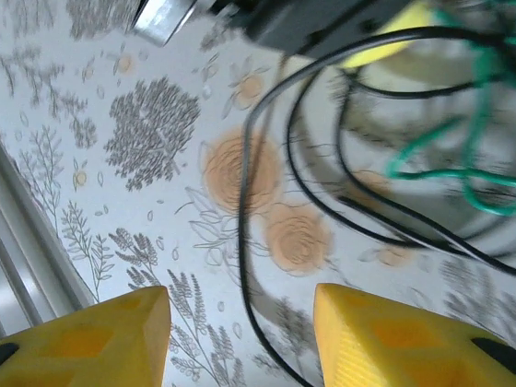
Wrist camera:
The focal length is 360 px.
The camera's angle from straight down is 18°.
